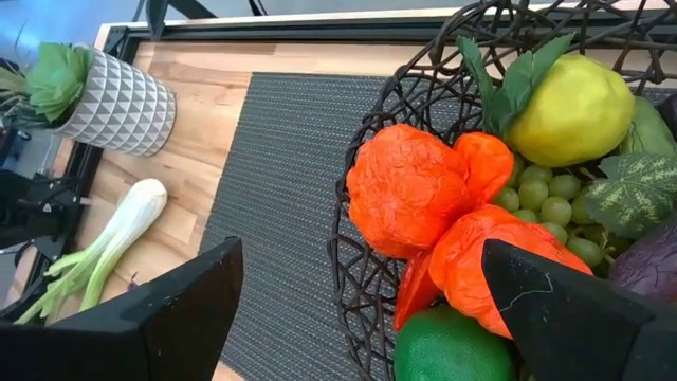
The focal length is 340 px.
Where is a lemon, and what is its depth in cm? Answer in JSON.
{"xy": [569, 127], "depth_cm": 19.8}
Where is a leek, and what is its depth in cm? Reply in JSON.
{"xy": [86, 266], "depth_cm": 53.2}
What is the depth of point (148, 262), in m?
0.50
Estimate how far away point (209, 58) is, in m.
0.52
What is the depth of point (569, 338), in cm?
7.3
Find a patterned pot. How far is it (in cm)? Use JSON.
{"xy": [121, 121], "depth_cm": 47.1}
